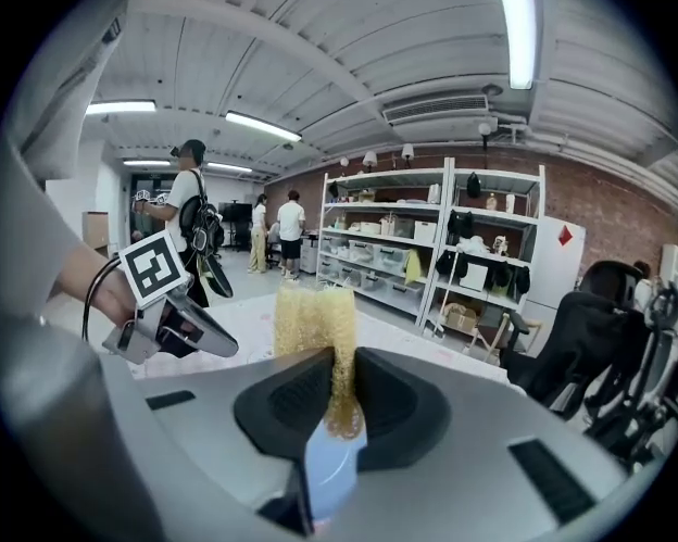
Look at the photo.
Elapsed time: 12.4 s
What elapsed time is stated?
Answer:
12.4 s
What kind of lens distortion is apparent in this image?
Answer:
Fisheye distortion with dark corners
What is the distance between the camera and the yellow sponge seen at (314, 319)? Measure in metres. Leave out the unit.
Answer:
0.12
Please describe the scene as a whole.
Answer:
A gripper with dark jaws holds a yellow, sponge-like object above a table with a pale covering, and a second hand-held device bearing a black-and-white square marker is visible to the left. Behind the table, several people stand in a large room with white storage shelves against a brick wall. Black chairs are on the right, and strip lights are mounted on the white ceiling.
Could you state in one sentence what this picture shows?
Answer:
The picture shows a gripper holding a yellow, porous object in a workshop-like room with people and stocked shelves in the background.
